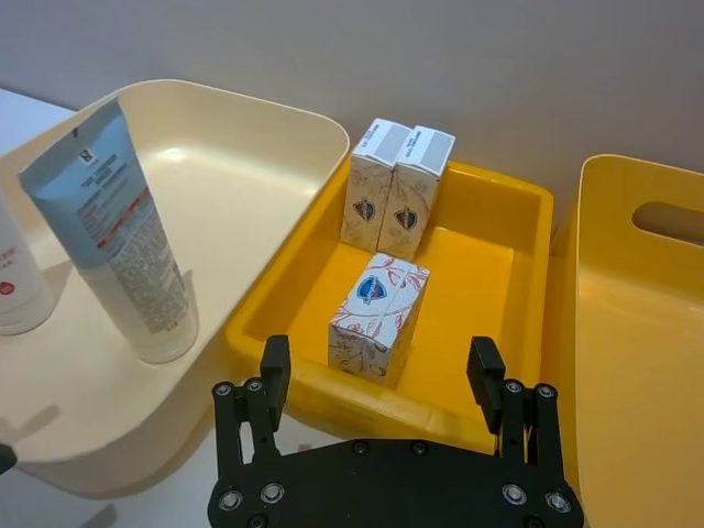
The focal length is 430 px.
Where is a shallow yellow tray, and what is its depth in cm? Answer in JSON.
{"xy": [482, 250], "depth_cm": 41.4}
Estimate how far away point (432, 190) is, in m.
0.330
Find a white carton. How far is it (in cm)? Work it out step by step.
Location: (421, 162)
Edge pixels: (391, 185), (434, 199)
Apparent size = √((434 - 391)² + (199 - 185)²) = 45 px
True size ≈ 3.5 cm
Depth = focal length × true size / apparent size = 430 × 3.5 / 45 = 33.4 cm
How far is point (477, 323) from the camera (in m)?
0.356
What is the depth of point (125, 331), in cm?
27.9
